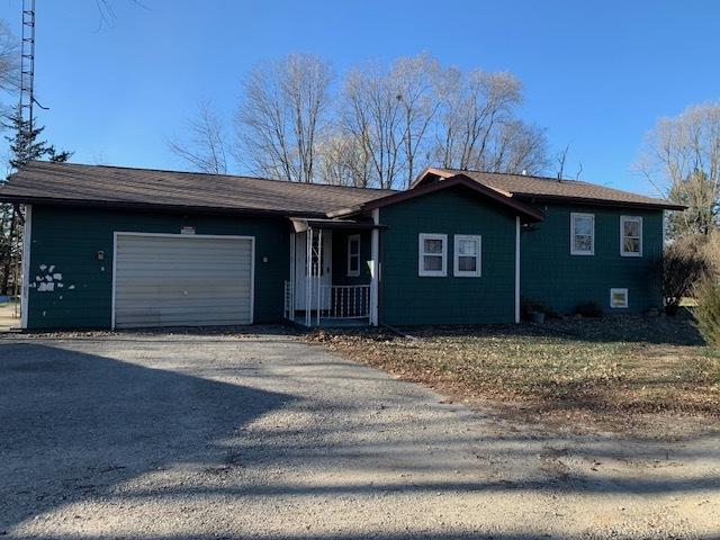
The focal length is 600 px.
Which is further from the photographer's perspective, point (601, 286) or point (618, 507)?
point (601, 286)

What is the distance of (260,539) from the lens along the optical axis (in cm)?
338

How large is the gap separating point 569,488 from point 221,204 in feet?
37.4

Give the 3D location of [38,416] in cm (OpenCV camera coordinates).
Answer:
(-317, 145, 596)

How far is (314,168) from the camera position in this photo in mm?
36562

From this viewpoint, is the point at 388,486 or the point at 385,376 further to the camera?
the point at 385,376

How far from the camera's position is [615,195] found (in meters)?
19.0

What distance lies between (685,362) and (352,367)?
5412 mm

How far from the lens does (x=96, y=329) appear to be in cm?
1309

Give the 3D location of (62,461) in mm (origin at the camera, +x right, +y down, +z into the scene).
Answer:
(-2280, 1470, 4621)

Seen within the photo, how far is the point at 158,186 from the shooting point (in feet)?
50.5

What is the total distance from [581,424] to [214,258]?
10.2 m

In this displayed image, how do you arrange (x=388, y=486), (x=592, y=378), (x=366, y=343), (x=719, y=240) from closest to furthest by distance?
(x=388, y=486)
(x=592, y=378)
(x=366, y=343)
(x=719, y=240)

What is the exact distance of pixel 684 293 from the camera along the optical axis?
60.3 ft

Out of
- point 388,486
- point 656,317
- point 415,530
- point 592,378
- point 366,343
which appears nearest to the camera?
point 415,530

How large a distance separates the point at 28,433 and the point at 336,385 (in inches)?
139

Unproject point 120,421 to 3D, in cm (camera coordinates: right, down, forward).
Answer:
(-232, 147, 586)

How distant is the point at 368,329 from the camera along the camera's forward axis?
13422mm

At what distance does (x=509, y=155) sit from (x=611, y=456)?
36400 millimetres

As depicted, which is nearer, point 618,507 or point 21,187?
point 618,507

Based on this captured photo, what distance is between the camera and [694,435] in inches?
224

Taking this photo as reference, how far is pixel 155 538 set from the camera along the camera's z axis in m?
3.37

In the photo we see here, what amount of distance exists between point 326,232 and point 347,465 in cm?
1180
